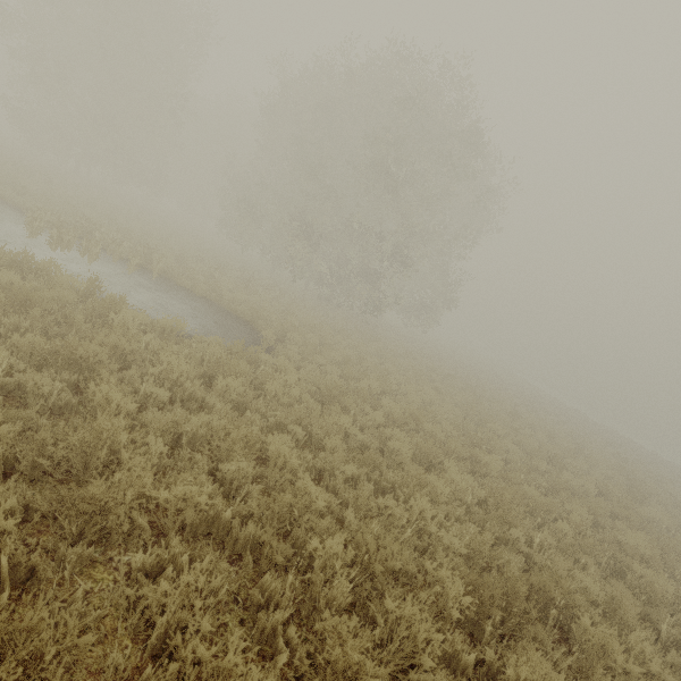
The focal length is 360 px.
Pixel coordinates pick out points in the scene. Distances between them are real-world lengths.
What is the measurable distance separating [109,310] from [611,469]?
20.5 m

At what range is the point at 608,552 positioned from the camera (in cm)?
727

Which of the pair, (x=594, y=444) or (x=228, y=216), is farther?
(x=228, y=216)

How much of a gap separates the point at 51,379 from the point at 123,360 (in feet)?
5.01

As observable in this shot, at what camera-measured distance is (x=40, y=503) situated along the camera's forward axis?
297 cm

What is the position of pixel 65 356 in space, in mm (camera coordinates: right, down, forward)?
(-3914, 233, 5195)

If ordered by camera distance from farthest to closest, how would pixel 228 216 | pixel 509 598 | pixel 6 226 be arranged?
1. pixel 228 216
2. pixel 6 226
3. pixel 509 598

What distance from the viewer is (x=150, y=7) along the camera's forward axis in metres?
27.2

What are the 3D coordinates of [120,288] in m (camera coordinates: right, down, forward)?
(-6.46, -1.52, 10.74)

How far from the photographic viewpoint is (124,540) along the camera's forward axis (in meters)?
3.52

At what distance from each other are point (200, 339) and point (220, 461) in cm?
462

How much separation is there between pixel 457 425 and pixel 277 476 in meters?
7.34

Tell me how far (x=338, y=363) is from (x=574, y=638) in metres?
8.86

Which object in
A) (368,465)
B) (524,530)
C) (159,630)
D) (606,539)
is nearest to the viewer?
(159,630)

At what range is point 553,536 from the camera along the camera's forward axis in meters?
7.32

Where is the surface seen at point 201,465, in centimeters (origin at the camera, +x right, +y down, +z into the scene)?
(-178, 161, 467)

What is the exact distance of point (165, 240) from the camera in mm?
20315

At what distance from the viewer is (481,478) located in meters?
8.83

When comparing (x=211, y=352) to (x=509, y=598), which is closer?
(x=509, y=598)

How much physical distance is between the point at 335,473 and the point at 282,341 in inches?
317
